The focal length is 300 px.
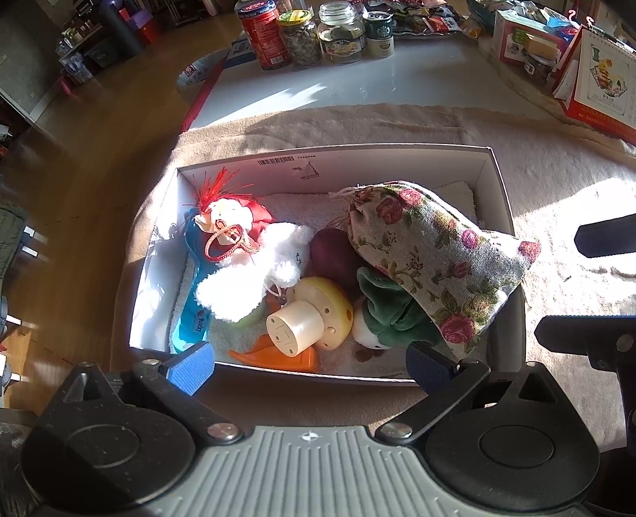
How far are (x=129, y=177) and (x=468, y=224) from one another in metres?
1.176

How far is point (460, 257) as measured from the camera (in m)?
0.170

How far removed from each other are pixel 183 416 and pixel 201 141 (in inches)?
19.94

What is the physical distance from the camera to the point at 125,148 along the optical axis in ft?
3.351

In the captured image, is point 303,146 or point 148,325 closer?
point 148,325

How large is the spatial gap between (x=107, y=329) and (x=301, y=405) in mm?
864

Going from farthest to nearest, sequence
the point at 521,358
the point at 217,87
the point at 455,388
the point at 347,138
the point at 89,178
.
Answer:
1. the point at 89,178
2. the point at 217,87
3. the point at 347,138
4. the point at 521,358
5. the point at 455,388

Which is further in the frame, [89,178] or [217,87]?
[89,178]

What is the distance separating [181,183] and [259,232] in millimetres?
128

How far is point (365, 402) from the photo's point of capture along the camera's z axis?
24.3 cm

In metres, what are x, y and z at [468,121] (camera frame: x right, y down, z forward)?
(0.233, -0.230, 0.355)

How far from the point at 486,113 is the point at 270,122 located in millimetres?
350

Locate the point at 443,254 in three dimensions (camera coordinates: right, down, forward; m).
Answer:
(0.083, -0.013, 0.175)

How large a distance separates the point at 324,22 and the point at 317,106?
0.613 ft

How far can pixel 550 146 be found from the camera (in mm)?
313

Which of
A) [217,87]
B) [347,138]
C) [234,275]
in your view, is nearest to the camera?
[234,275]

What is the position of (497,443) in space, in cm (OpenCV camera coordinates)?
(4.1, 3.8, 4.9)

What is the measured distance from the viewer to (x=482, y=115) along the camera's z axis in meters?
0.355

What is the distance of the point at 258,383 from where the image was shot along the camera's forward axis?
0.898 feet

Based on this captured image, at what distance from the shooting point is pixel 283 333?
0.728ft

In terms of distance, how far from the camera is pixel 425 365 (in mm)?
112

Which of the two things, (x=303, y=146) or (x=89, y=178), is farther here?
(x=89, y=178)
